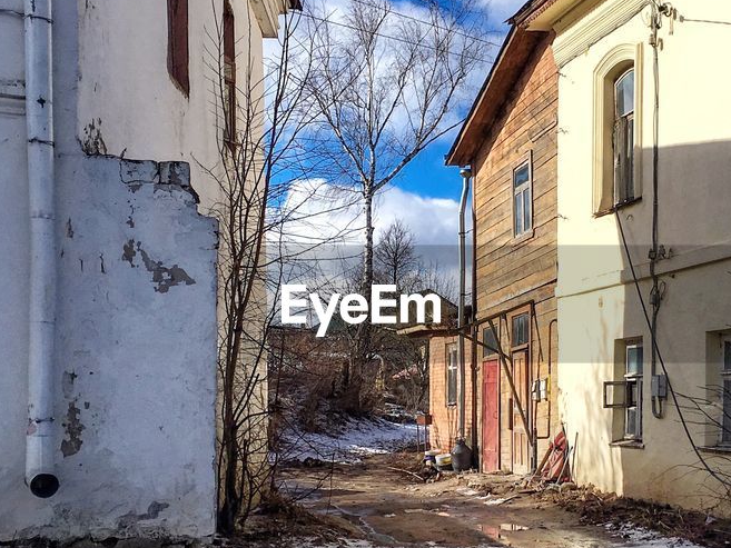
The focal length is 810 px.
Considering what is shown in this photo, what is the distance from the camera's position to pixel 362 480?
15881 mm

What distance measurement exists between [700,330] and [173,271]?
18.9 feet

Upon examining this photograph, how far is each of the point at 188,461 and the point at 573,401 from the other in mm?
7442

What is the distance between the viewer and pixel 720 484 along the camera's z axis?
25.8ft

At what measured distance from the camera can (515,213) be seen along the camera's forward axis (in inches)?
561

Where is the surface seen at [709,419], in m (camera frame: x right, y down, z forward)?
(3.68, 1.56, 8.30)

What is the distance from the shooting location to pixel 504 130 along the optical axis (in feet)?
49.5

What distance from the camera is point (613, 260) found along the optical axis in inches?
409

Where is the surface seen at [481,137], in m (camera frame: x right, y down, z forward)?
(2.40, -2.79, 16.59)

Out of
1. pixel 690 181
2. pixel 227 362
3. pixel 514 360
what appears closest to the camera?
pixel 227 362

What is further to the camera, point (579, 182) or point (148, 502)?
point (579, 182)

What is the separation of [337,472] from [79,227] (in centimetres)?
1269

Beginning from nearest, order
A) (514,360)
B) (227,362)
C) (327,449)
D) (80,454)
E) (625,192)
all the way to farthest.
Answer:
(80,454)
(227,362)
(625,192)
(514,360)
(327,449)

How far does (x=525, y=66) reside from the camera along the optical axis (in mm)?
13946

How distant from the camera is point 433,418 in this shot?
63.2 ft

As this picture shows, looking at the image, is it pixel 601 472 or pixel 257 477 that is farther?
pixel 601 472

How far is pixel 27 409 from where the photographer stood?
512 centimetres

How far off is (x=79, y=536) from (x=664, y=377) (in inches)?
252

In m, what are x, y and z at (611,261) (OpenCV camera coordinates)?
(3.26, -0.16, 10.45)

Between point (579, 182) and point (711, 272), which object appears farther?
point (579, 182)

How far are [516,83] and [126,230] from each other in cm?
1050

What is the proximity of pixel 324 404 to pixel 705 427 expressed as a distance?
1552 cm

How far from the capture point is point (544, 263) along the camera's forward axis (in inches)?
498
